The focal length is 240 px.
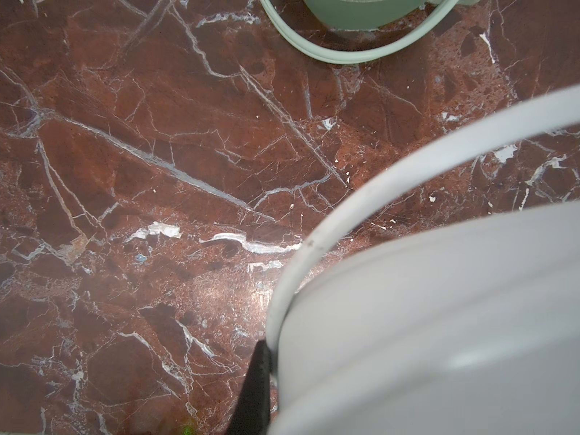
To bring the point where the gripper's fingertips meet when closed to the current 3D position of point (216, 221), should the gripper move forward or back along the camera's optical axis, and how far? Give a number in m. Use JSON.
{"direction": "forward", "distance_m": 0.142}

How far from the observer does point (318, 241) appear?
72 millimetres

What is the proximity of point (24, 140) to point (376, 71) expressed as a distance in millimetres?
328

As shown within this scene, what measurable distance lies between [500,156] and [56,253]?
444 mm

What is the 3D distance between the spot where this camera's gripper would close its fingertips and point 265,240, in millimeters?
153

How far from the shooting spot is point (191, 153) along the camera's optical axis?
22.4 centimetres

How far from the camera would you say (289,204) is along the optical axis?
9.39 inches

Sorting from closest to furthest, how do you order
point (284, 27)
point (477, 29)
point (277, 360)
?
point (277, 360)
point (284, 27)
point (477, 29)

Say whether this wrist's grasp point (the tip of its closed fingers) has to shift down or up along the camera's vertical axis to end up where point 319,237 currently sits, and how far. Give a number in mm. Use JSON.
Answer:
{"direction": "up", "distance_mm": 45}

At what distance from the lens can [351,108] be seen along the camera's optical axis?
0.747 feet

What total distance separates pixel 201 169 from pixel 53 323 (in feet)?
0.724

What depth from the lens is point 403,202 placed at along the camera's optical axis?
246mm

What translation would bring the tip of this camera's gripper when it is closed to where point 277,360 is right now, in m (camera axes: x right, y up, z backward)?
(0.001, 0.004, 0.009)

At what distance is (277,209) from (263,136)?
0.066 meters

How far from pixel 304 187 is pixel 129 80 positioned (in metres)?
0.182

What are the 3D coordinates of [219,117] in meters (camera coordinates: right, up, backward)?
(-0.065, 0.085, -0.221)

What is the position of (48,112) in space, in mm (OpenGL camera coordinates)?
(-220, 89, -209)

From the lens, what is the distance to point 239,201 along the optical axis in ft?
0.769

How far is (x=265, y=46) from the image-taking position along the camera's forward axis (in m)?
0.214

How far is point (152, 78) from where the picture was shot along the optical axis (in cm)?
21.1

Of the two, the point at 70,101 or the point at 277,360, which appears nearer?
the point at 277,360

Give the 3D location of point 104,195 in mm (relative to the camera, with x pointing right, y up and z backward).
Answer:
(-178, 20, -225)

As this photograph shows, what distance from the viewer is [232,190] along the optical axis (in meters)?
0.232

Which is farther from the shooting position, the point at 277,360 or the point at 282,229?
the point at 282,229

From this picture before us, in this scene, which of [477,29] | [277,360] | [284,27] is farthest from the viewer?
[477,29]

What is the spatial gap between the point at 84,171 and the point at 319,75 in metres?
0.234
